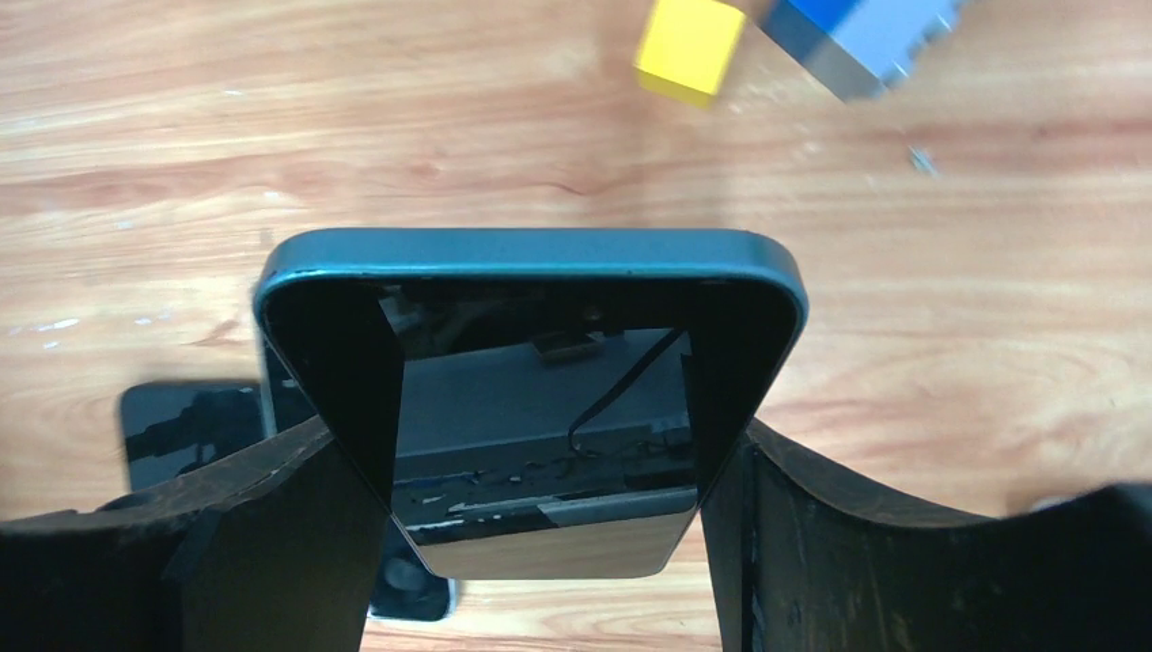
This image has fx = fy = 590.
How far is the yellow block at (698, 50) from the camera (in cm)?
17.2
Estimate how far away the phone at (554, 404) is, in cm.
9.0
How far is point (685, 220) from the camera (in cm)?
20.5
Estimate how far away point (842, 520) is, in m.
0.061
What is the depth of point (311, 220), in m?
0.226
